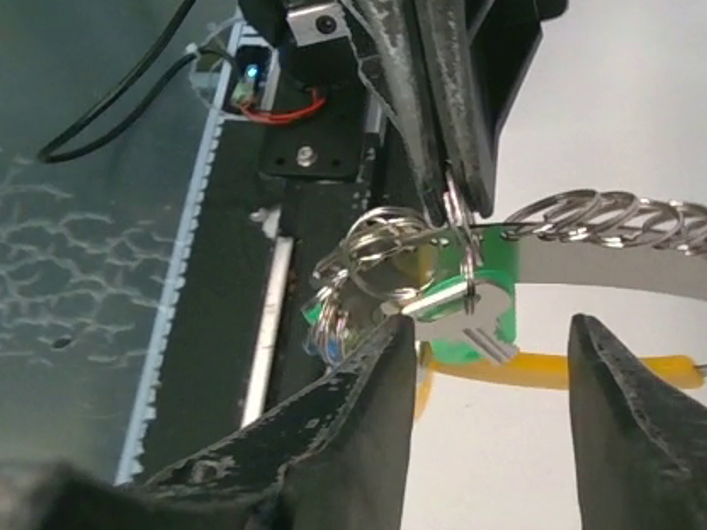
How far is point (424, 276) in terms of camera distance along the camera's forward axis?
0.519 feet

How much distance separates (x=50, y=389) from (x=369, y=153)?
0.257 metres

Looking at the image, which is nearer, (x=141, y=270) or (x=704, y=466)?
(x=704, y=466)

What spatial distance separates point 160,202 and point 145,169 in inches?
1.28

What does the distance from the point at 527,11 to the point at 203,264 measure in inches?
14.67

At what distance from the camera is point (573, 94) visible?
1.747 ft

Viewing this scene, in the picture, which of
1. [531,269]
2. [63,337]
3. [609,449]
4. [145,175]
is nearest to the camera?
[609,449]

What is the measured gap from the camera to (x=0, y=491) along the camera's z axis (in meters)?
0.038

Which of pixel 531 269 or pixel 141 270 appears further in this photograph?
pixel 141 270

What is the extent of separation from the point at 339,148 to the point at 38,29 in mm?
281

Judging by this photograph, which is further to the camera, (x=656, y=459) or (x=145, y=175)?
(x=145, y=175)

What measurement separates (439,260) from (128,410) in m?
0.384

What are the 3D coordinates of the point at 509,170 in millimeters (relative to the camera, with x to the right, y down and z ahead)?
(112, -68, 516)

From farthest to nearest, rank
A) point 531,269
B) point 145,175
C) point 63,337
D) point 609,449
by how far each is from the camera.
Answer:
point 145,175 → point 63,337 → point 531,269 → point 609,449

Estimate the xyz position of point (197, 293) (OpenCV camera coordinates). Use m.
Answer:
(-0.100, 0.018, 0.518)

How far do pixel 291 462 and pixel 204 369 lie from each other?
1.397ft

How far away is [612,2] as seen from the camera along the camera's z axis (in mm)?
560

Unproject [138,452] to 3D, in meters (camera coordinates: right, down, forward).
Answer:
(-0.127, 0.114, 0.481)

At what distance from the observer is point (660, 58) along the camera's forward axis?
20.89 inches

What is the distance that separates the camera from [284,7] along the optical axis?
448 millimetres

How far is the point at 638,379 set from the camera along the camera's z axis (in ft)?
0.330

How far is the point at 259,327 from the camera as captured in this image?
0.500m

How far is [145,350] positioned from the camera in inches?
20.01
